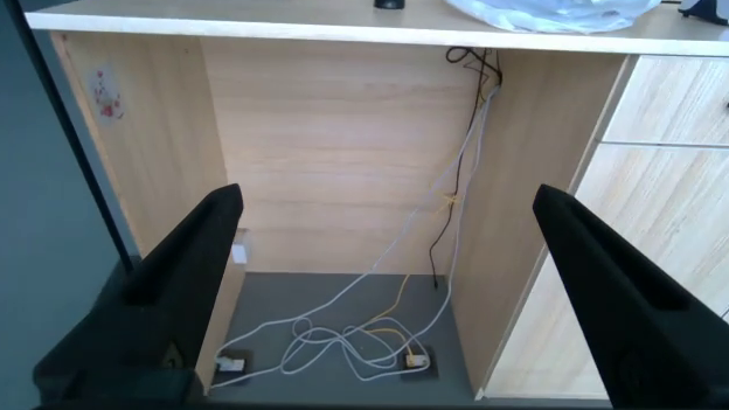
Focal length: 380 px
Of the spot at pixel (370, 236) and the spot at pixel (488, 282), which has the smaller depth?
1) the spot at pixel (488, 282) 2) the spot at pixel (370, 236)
1) the spot at pixel (488, 282)
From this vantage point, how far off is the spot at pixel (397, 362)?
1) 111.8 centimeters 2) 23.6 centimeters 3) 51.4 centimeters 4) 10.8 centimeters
1) 111.8 centimeters
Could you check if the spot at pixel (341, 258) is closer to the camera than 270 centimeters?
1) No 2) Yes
2) Yes
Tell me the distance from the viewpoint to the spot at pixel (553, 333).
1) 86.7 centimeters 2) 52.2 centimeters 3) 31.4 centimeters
1) 86.7 centimeters
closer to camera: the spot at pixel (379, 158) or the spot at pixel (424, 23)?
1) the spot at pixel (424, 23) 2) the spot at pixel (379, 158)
1) the spot at pixel (424, 23)
